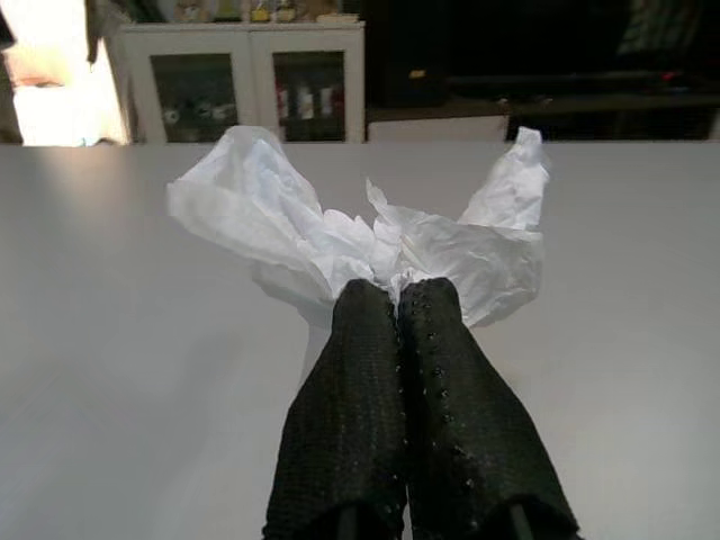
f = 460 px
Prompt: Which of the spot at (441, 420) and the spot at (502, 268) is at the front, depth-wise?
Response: the spot at (441, 420)

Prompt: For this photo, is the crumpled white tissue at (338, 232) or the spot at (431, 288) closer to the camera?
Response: the spot at (431, 288)

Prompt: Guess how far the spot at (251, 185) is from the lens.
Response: 11.9 cm

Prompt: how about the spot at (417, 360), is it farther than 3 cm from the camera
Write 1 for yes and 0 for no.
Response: 1

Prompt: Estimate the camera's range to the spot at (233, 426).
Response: 18.9 cm

